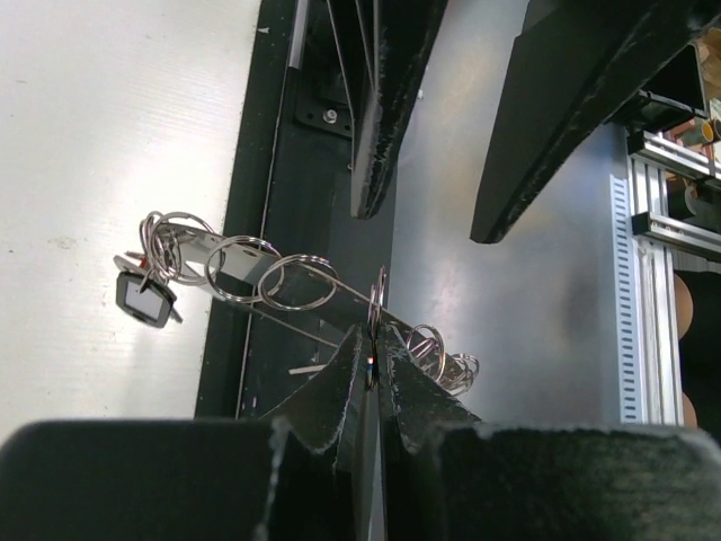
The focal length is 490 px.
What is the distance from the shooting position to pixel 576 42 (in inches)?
4.40

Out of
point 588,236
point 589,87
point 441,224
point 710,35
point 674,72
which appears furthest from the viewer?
point 710,35

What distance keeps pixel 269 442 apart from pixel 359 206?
111 millimetres

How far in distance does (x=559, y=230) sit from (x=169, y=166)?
1.507ft

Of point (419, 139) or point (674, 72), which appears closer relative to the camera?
point (419, 139)

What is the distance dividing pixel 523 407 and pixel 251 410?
0.299 metres

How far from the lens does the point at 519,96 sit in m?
0.133

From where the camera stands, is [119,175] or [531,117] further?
[119,175]

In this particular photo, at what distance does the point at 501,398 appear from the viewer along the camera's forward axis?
52.6 cm

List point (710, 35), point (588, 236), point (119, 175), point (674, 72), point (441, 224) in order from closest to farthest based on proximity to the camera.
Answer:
point (119, 175), point (441, 224), point (588, 236), point (674, 72), point (710, 35)

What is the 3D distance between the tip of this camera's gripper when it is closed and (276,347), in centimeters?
30.2

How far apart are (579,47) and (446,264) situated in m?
0.425

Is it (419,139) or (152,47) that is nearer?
(152,47)

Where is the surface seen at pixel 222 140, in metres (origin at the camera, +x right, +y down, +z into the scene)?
(-0.125, -0.118, 0.452)

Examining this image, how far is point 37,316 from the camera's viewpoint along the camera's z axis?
1.210 ft

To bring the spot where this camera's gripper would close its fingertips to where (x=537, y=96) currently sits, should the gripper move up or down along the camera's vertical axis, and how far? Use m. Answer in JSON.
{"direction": "up", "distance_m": 0.065}

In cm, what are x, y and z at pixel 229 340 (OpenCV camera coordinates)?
(-11.2, 6.1, 42.4)

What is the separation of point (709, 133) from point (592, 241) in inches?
80.62

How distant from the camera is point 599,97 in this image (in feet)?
0.359

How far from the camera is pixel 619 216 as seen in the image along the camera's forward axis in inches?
26.21

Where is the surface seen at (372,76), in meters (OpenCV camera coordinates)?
(0.003, -0.045, 0.115)

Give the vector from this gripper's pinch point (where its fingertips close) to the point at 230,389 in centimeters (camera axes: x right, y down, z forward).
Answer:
(-11.5, 8.1, 26.8)

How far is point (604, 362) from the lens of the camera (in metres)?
0.602

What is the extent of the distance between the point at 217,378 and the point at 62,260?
0.150 metres

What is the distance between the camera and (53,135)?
0.397 meters

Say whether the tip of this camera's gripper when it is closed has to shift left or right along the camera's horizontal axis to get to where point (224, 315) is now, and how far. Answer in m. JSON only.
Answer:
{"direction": "left", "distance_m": 0.121}

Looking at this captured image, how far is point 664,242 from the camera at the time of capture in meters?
0.695
